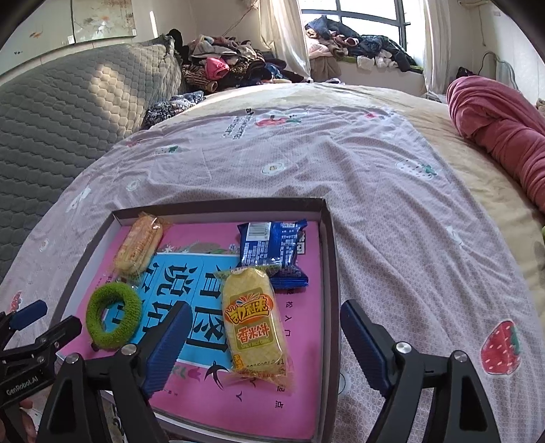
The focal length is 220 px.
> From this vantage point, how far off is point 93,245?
Roughly 23.2 centimeters.
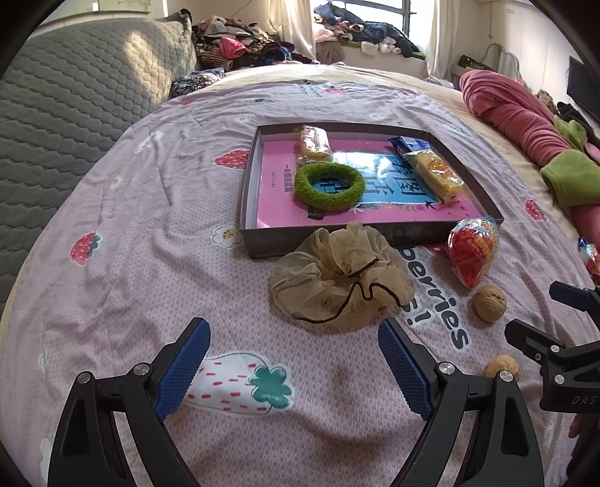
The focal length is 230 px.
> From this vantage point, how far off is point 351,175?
Roughly 24.9 centimeters.
